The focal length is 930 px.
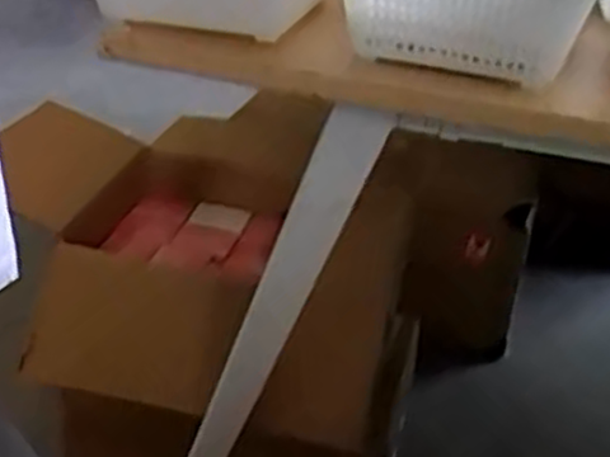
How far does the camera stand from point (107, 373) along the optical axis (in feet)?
4.007

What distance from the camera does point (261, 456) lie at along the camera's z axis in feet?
4.063

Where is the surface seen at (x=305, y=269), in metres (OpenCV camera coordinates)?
(0.000, 0.048, 1.090)

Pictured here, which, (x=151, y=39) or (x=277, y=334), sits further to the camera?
(x=277, y=334)

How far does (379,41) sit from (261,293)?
1.133ft

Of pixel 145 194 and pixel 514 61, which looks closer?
pixel 514 61

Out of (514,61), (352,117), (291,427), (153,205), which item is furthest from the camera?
(153,205)

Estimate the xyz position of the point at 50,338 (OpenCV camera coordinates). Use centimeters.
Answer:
(-35.0, 15.1, 126.4)

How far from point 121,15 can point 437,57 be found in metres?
0.324

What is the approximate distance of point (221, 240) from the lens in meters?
1.531

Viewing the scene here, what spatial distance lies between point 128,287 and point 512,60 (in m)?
0.601

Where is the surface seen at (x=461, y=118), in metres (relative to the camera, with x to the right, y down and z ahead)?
(0.147, -0.103, 0.884)

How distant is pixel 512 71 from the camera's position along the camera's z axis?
3.017 ft

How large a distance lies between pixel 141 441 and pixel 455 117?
1.925 ft

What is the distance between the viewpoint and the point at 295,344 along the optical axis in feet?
3.904

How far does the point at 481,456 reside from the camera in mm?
1903

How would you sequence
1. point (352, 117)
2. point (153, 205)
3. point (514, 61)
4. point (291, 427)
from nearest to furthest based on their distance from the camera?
1. point (514, 61)
2. point (352, 117)
3. point (291, 427)
4. point (153, 205)

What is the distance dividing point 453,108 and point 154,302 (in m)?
0.508

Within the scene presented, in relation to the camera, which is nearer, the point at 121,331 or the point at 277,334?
the point at 277,334

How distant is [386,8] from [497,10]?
0.106 metres

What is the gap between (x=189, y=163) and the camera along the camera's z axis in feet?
5.272

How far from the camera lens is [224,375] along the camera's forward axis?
3.769 feet

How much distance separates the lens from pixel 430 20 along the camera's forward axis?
3.070ft
